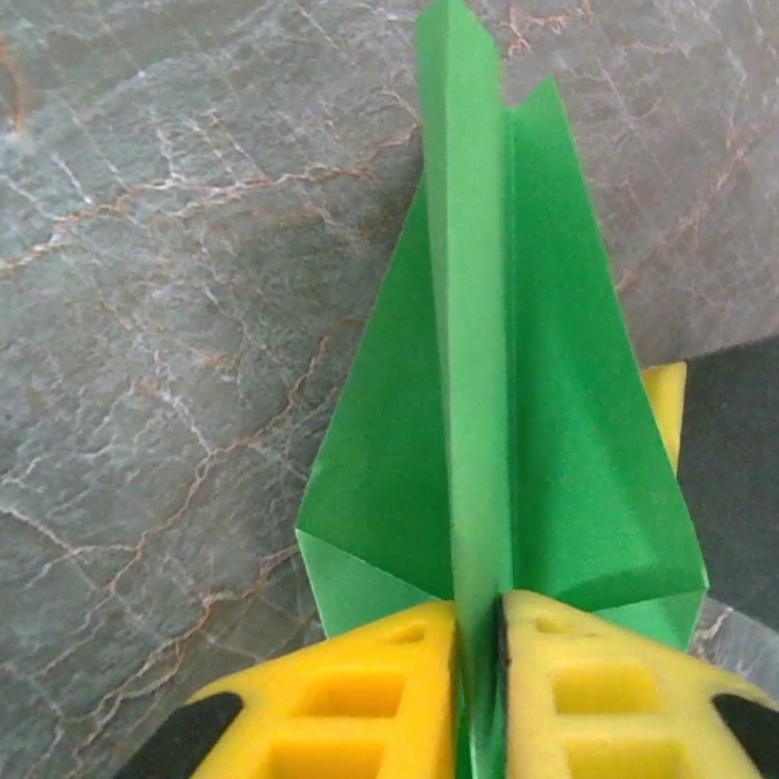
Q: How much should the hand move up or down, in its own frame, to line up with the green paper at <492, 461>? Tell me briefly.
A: 23 mm up.
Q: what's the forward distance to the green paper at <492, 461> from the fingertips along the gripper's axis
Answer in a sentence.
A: I'd say 9 mm.
